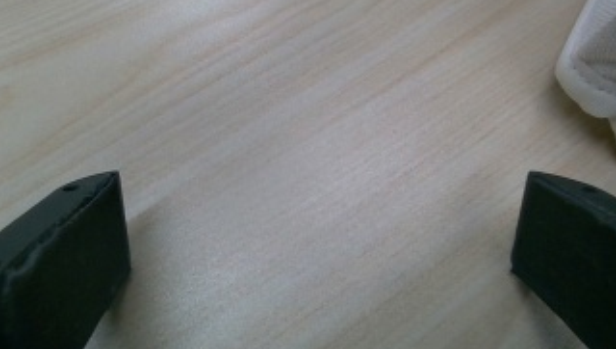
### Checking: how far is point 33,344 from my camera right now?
6.0cm

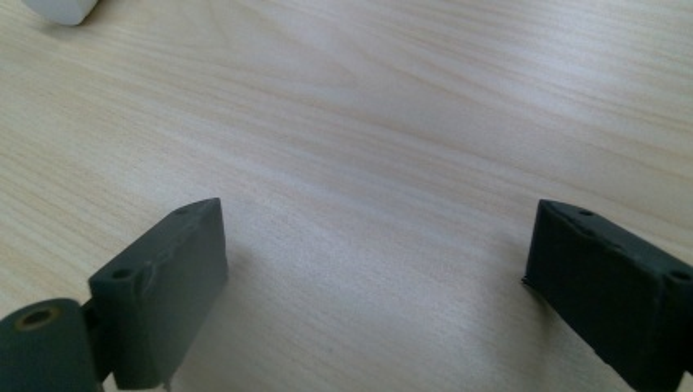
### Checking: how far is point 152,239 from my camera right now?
6.9cm

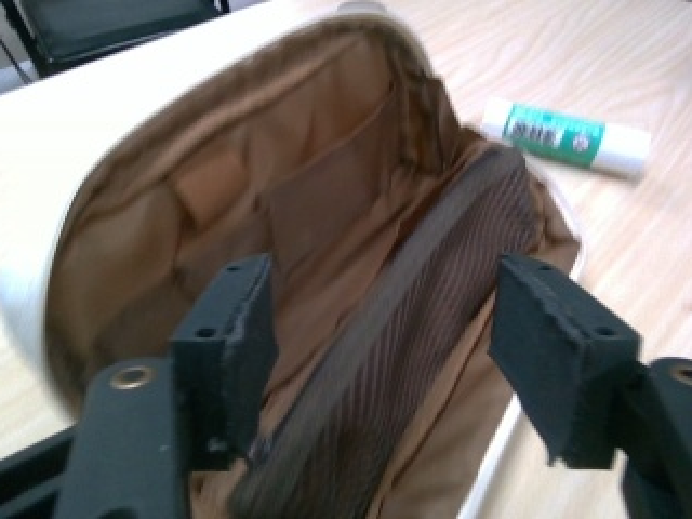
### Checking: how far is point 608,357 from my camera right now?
7.1cm

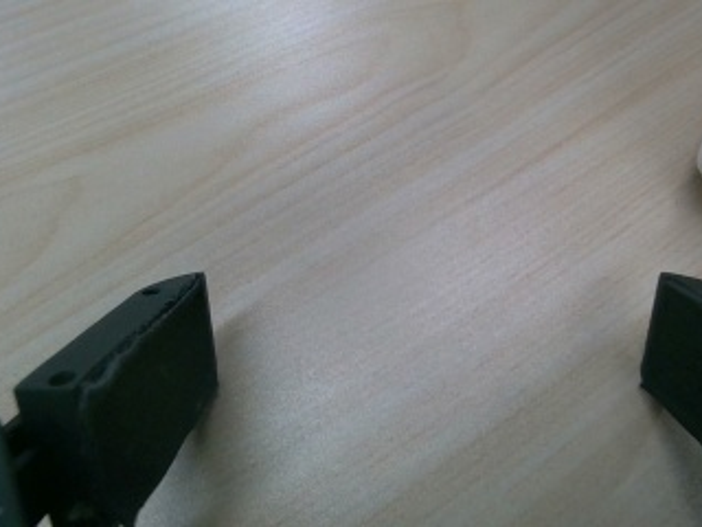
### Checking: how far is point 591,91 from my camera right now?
15.6cm

